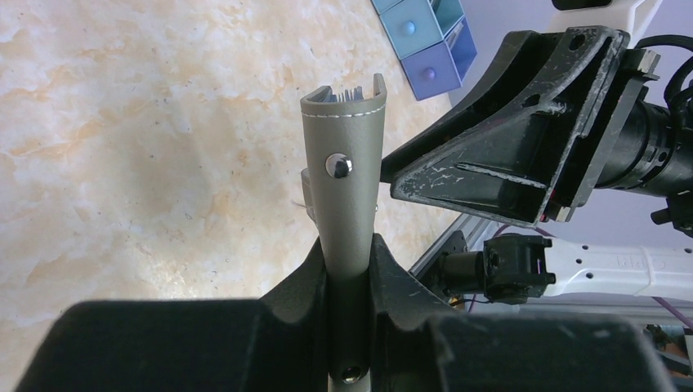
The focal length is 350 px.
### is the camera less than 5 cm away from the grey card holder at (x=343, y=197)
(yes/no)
no

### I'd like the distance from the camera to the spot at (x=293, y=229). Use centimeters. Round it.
The depth is 34 cm.

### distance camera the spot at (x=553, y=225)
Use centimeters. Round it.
The spot at (x=553, y=225) sits about 74 cm away.

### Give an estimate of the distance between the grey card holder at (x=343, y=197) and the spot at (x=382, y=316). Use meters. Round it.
Just about 0.03 m.

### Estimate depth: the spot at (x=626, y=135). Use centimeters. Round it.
About 19 cm.

